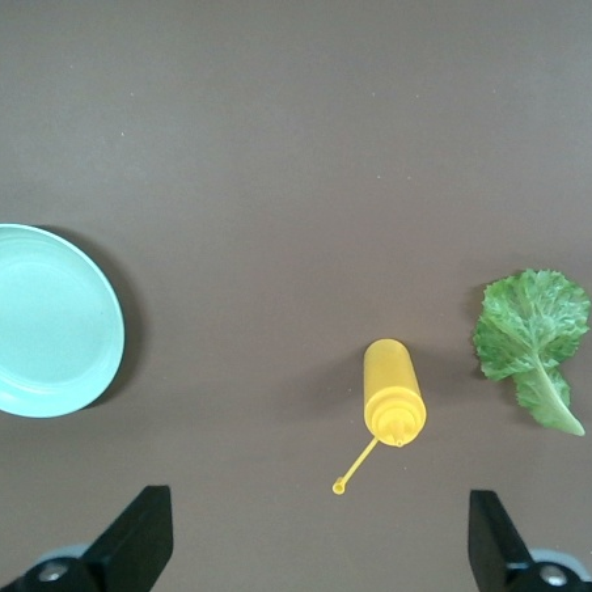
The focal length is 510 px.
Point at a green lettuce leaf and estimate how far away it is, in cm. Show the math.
Position in the image: (532, 333)
Edge pixels: (527, 411), (533, 269)
Span in pixels = sqrt((533 - 527)**2 + (411 - 269)**2) = 142 px
Physical span ~ 14.4 cm
Depth = focal length * physical span / span in pixels = 510 * 14.4 / 142 = 51.7 cm
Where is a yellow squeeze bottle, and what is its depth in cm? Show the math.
Position in the image: (393, 392)
Edge pixels: (363, 416), (423, 430)
Span in pixels = sqrt((423 - 363)**2 + (430 - 416)**2) = 62 px
Physical span ~ 4.7 cm
Depth = focal length * physical span / span in pixels = 510 * 4.7 / 62 = 38.7 cm
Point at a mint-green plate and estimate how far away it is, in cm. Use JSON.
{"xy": [25, 320], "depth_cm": 51.5}
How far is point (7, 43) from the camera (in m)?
0.454
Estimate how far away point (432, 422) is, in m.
0.544
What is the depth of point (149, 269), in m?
0.505
